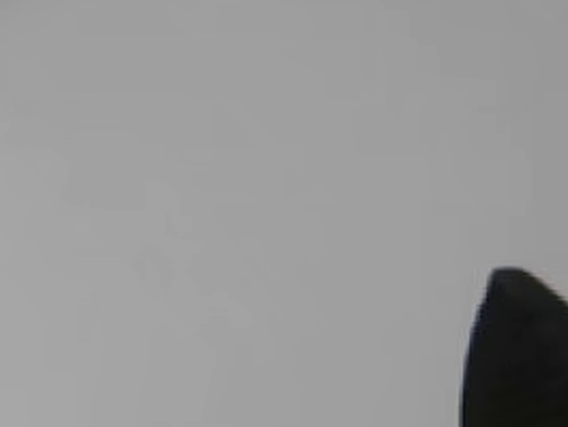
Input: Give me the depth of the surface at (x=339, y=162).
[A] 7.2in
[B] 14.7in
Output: B
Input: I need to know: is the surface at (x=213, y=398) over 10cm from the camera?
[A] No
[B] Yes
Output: B
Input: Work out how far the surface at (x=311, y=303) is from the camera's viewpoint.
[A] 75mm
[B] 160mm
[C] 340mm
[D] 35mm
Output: C
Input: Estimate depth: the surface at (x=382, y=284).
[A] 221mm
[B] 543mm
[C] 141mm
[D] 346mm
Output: D
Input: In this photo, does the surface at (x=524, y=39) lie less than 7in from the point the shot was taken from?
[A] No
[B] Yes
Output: A
